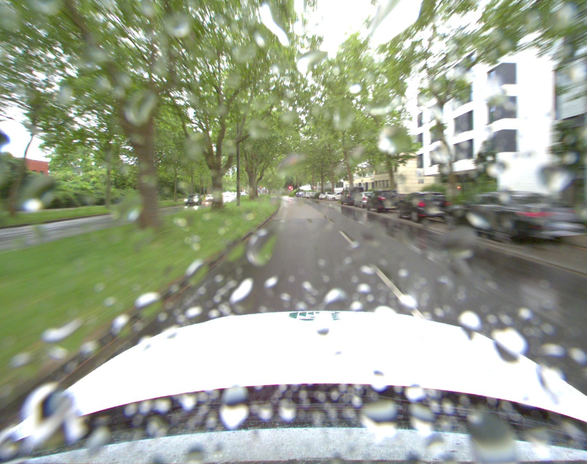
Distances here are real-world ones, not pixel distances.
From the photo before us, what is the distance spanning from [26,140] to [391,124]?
27.8 meters

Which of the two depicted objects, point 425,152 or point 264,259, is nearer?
point 264,259

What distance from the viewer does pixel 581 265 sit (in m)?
5.83

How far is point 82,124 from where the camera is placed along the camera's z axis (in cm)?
3041

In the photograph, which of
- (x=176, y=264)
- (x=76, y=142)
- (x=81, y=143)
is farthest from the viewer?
(x=76, y=142)

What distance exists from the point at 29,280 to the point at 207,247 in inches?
135

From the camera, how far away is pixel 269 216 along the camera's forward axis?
19384 mm

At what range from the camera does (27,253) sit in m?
7.28

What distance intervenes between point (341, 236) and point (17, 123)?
21.4m

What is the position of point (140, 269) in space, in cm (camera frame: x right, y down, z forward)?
(-260, 60, 569)

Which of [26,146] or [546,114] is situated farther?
[546,114]

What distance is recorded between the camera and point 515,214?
26.5 ft

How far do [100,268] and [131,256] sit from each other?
3.37 feet

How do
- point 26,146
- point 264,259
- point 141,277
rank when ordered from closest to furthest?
point 141,277 < point 264,259 < point 26,146

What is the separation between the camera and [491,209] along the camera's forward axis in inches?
354

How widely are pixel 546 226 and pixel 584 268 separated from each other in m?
2.20

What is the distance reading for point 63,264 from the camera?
234 inches

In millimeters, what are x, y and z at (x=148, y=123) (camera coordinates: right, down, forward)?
(-4511, -3352, 9734)

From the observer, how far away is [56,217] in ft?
71.8

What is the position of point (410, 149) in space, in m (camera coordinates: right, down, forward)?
(10.24, -7.10, 26.09)

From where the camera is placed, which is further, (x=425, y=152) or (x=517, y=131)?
(x=425, y=152)

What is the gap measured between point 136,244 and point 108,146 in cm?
2795

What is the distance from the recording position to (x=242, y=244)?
9848 millimetres
